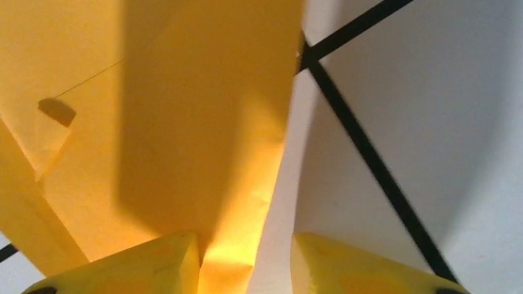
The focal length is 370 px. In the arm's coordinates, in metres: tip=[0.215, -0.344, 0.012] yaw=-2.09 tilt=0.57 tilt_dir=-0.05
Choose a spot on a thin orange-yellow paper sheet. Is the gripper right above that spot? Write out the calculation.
Thin orange-yellow paper sheet: pixel (136, 8)
Where the gripper would land: (247, 246)
Error right in the image ≈ -0.026 m
Error up in the image ≈ 0.061 m
Image right, in the arm's axes = (cos(yaw), sin(yaw)) = (cos(-2.09), sin(-2.09)) = (-0.496, -0.868)
Image up, in the arm's axes = (-sin(yaw), cos(yaw)) = (0.868, -0.496)
Move = error right · image right + error up · image up = -0.026 · (-0.496, -0.868) + 0.061 · (0.868, -0.496) = (0.066, -0.008) m
Target = tip + move = (0.215, -0.344) + (0.066, -0.008) = (0.281, -0.352) m
Length of the move = √(0.066² + (-0.008)²) = 0.066 m
Lined up (within 0.02 m)? 0.066 ≥ 0.02, so no
